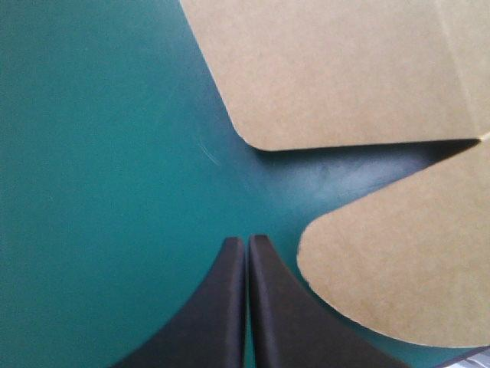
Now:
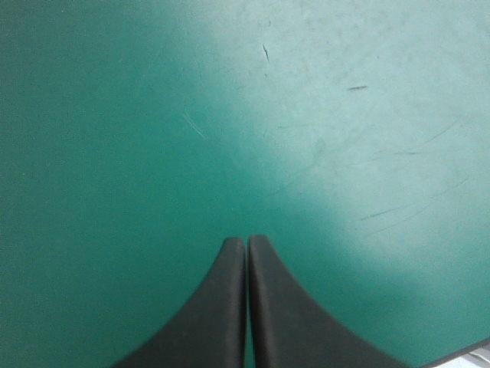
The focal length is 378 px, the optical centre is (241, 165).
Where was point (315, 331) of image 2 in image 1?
on the gripper
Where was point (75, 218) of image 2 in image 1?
[101, 238]
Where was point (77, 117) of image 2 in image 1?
[102, 146]
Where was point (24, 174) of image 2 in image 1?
[54, 198]
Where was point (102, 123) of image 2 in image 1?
[125, 152]
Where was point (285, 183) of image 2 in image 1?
[293, 207]
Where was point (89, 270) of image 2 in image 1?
[114, 286]
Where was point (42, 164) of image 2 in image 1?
[70, 189]
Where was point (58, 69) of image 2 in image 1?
[84, 102]
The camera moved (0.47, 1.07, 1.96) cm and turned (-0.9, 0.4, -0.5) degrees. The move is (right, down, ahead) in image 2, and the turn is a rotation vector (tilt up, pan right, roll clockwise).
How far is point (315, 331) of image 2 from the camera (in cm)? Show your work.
Match in image 1: it moves with the camera, so can't triangulate
Depth ~ 6.8 cm
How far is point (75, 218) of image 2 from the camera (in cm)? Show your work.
Match in image 1: (101, 238)
Lens distortion: small
Corrected for the turn = (101, 238) rotated by (0.9, -0.4, 0.5) degrees = (98, 231)
Disparity in x = 98 - 75 = 23 px
Pixels from centre = 98 - 241 = -143 px
Depth = (focal length * move right - pixels from centre * move ahead) / disparity = (378 * 0.47 - (-143) * 1.96) / 23 = (177.66 - (-280.28)) / 23 = 457.94 / 23 = 19.9 cm
